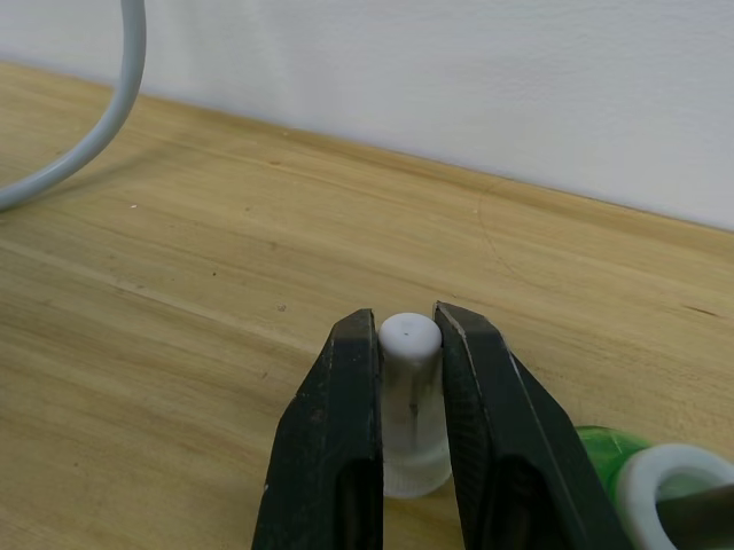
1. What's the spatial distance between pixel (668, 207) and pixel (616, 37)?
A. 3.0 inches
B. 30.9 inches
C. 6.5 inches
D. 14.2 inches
A.
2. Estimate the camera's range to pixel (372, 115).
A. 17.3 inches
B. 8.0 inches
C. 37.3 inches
B.
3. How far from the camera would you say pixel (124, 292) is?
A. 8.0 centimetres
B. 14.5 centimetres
B.
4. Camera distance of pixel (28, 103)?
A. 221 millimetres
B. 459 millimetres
A.
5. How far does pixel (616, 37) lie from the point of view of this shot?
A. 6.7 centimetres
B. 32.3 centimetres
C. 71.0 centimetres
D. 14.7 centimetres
D.
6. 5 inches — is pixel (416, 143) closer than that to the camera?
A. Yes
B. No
B.
